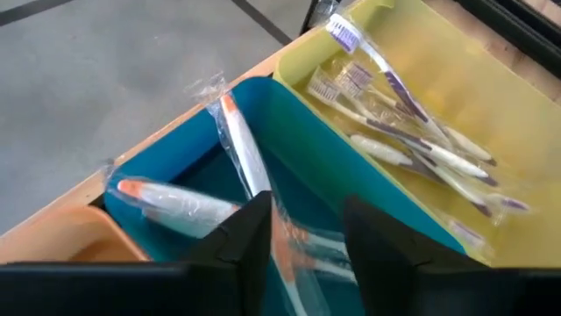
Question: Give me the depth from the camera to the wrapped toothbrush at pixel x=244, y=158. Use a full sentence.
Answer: The camera is separated from the wrapped toothbrush at pixel x=244, y=158 by 16.7 cm.

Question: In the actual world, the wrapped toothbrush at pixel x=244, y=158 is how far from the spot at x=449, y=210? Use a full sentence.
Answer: Measured in 3D, the distance from the wrapped toothbrush at pixel x=244, y=158 to the spot at x=449, y=210 is 20.6 cm.

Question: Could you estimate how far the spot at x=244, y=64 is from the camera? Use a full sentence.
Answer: Relative to the camera, the spot at x=244, y=64 sits at a depth of 140.7 cm.

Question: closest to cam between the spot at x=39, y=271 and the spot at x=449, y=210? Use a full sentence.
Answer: The spot at x=39, y=271 and the spot at x=449, y=210 differ in depth, and the closer of them is the spot at x=39, y=271.

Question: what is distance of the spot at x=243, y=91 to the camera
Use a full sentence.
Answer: In this image, the depth of the spot at x=243, y=91 is roughly 19.1 cm.

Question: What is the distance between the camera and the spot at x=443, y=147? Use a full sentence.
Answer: The spot at x=443, y=147 appears at a camera distance of 24.3 cm.

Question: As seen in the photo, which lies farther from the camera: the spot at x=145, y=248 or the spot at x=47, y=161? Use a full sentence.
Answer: Of the spot at x=145, y=248 and the spot at x=47, y=161, the one sitting further away is the spot at x=47, y=161.

